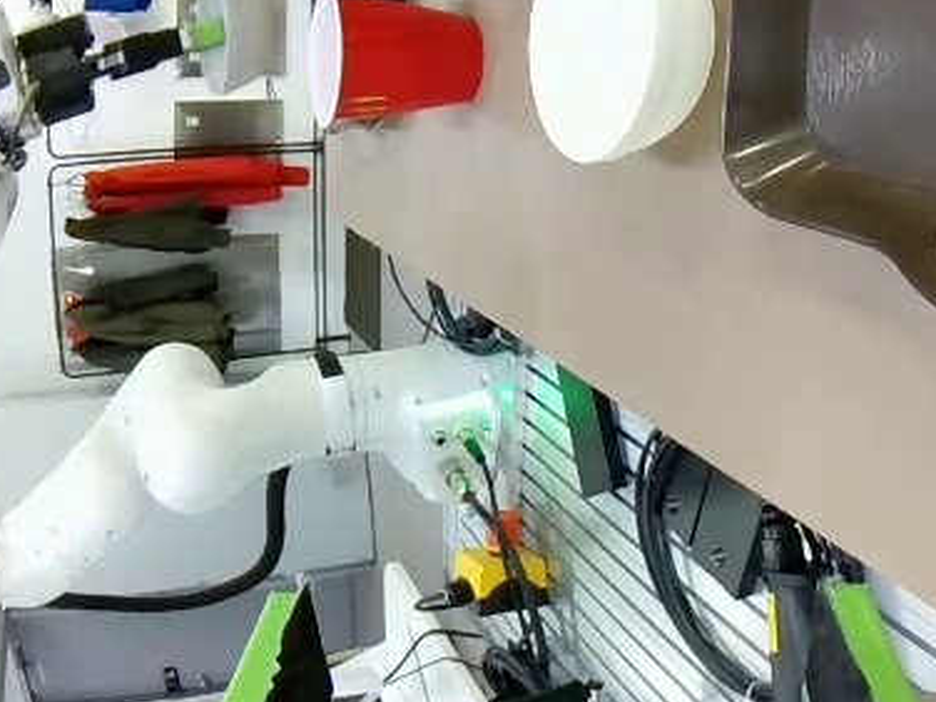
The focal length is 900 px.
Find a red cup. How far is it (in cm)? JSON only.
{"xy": [384, 58], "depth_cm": 56.1}
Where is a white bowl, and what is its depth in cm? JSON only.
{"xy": [623, 8], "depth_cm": 34.8}
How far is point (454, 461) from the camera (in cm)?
96.8
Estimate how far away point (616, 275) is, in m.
0.474
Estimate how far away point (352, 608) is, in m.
4.945
